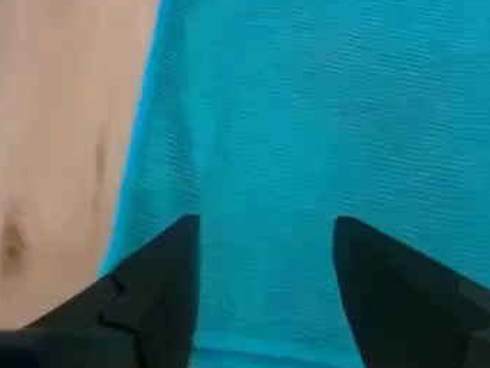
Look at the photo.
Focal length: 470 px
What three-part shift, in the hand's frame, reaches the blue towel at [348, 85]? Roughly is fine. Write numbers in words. Three centimetres right, then two centimetres up, then seven centimetres forward.
